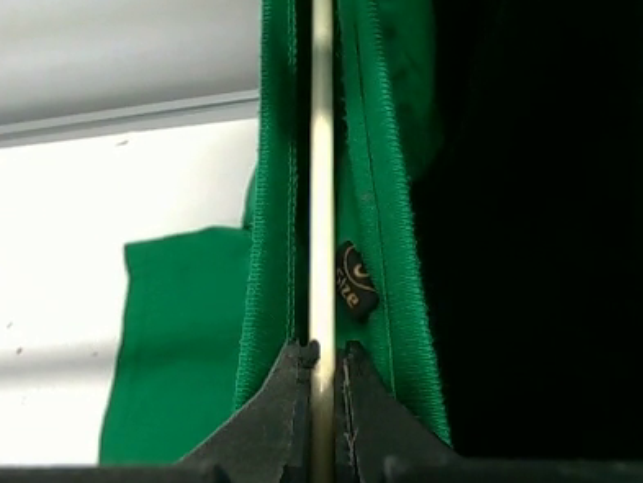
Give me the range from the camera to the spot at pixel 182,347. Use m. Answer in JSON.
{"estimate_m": 0.550}
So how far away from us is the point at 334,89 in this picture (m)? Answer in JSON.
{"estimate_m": 0.147}
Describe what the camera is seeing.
Green fabric with stitched edges hangs in front of the camera, with a small dark tag on it and a pale rod running down the middle of the view. Dark gripper parts show at the bottom. A white surface is on the left, while the right side is almost entirely black.
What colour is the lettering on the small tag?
Gold or tan.
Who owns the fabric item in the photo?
The photo can't show who owns it.
